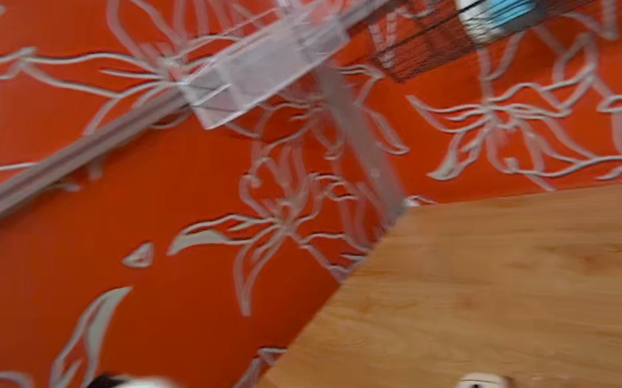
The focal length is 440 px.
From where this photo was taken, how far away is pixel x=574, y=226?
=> 0.562 meters
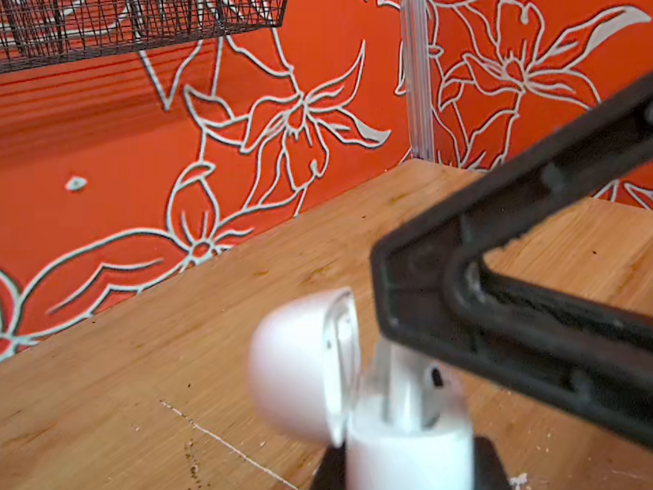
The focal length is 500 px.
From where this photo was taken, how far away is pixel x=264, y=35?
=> 0.704 meters
